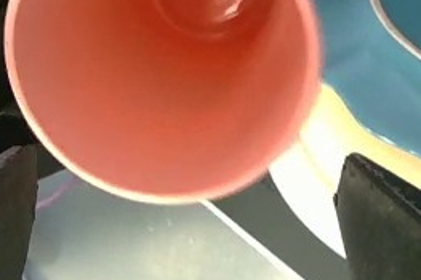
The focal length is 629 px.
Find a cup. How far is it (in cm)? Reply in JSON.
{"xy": [165, 51], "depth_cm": 24.3}
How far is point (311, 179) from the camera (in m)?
0.322
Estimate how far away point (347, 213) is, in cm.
13.3
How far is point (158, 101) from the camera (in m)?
0.223
